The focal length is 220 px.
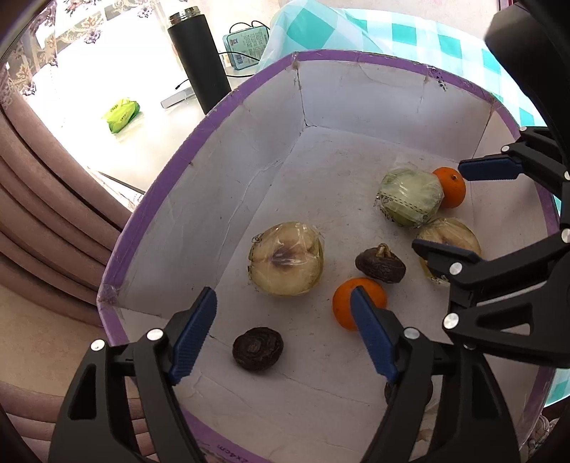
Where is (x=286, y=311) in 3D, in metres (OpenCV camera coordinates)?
(0.002, 0.067, 0.183)

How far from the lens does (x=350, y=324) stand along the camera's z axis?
145mm

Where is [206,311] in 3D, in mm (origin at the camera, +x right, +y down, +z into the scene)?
(-38, 37, 98)

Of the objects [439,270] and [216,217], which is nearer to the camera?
[439,270]

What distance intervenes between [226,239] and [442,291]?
21.1cm

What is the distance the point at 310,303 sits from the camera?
0.597 ft

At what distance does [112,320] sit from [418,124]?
34.2cm

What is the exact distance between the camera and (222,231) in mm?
198

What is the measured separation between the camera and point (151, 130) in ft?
1.30

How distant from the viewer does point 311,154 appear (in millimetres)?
261

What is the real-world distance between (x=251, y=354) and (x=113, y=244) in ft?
1.76

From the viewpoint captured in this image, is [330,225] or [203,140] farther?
[330,225]

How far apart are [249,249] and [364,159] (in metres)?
0.17

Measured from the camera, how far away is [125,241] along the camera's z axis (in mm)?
107

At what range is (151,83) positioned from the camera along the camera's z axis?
0.74 meters

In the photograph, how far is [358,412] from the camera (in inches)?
4.99

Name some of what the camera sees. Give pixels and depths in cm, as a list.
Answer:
- black cylindrical flask [199, 59]: 25.1 cm
- purple-edged white cardboard box [230, 99]: 15.8 cm
